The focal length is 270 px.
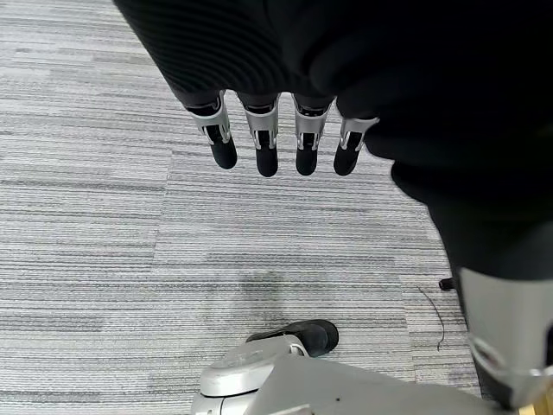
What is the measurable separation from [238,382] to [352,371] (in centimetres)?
14.4

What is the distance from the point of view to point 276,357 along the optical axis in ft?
1.110

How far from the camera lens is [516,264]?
0.213 feet

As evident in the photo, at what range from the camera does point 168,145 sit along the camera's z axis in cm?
65.9

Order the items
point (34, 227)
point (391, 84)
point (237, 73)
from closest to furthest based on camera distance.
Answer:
point (391, 84) < point (237, 73) < point (34, 227)

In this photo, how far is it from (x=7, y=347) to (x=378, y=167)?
878mm

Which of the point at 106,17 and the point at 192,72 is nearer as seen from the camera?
the point at 192,72

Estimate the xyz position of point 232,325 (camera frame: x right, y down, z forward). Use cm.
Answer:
(-10.0, 20.4, 53.8)

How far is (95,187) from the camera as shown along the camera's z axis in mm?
602

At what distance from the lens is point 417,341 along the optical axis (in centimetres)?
56.7

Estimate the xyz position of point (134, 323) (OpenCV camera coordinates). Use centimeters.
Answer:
(-28.4, 19.3, 52.0)

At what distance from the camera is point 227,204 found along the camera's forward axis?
2.049 ft

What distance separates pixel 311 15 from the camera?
0.054 meters

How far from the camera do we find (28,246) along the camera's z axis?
0.544 m

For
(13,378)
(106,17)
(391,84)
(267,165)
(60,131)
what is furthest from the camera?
(106,17)

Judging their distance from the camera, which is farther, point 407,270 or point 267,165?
point 407,270

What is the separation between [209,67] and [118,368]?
23.08 inches

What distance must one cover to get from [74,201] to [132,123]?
23.2 cm

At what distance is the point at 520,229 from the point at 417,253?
645 mm

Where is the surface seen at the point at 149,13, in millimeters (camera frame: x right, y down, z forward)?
(-32, -50, 65)

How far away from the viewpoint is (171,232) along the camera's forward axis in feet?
1.925

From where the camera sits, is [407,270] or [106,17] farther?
[106,17]

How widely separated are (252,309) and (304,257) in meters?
0.158
